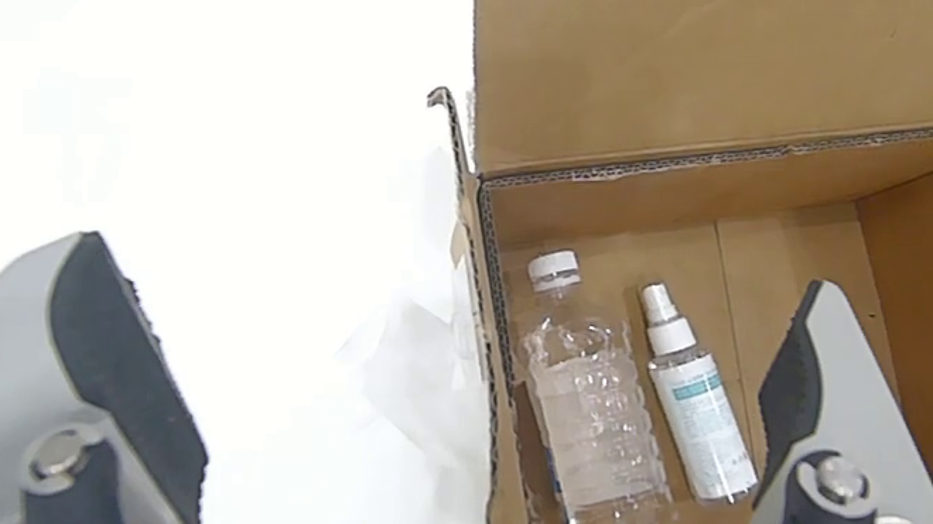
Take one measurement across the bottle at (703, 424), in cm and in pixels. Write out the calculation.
Physical size: about 14.0 cm
Edge pixels: (651, 284), (732, 501)
Size in the image = sqrt((732 - 651)^2 + (501 - 284)^2) = 232 px
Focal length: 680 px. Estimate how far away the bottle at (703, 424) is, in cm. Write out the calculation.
Distance from the camera = focal length * physical size / size in the image = 680 * 14.0 / 232 = 41.0 cm
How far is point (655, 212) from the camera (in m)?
0.399
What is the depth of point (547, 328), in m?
0.404
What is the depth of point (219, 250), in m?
0.438
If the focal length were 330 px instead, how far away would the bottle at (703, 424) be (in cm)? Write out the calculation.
Distance from the camera = focal length * physical size / size in the image = 330 * 14.0 / 232 = 19.9 cm
